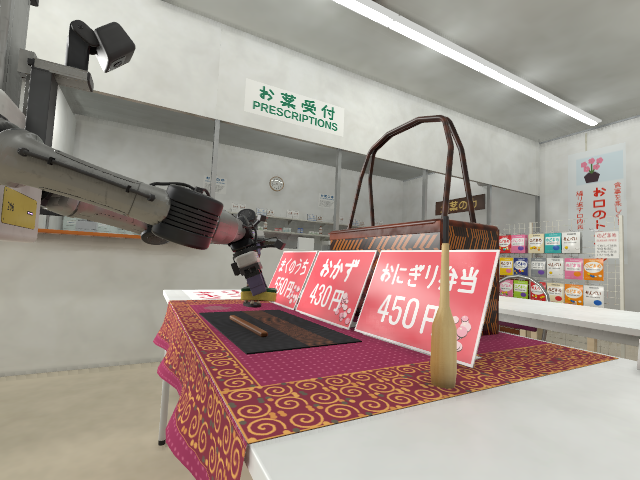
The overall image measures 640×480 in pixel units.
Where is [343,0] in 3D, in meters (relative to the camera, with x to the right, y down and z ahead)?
(0.186, -1.899, 2.585)

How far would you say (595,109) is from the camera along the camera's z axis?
4.251m

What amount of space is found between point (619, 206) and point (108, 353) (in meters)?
6.185

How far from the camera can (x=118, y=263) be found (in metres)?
2.531

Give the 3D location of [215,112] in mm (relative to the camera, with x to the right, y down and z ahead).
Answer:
(-938, -1144, 2926)

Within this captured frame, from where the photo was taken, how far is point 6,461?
4.351ft

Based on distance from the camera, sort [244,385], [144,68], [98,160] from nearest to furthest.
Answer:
[244,385] → [144,68] → [98,160]

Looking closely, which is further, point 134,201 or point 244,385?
point 134,201

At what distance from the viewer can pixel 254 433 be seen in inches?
12.22

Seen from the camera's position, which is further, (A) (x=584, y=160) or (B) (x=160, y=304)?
(A) (x=584, y=160)

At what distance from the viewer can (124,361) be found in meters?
2.526

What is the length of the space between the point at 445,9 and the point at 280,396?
3.312 m

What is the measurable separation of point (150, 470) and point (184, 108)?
8.487 feet

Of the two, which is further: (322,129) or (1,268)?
(322,129)

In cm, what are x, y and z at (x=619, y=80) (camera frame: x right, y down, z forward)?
(330.1, -175.8, 359.3)

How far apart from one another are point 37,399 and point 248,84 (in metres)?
2.840

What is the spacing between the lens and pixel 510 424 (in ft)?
1.162

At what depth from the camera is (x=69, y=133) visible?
15.566 feet

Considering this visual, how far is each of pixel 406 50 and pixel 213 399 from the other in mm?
3658

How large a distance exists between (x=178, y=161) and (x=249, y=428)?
6.189 metres

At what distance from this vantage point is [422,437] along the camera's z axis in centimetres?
31.9

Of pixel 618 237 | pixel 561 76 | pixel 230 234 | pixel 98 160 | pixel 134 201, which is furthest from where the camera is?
pixel 98 160

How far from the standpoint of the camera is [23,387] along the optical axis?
203.8 centimetres
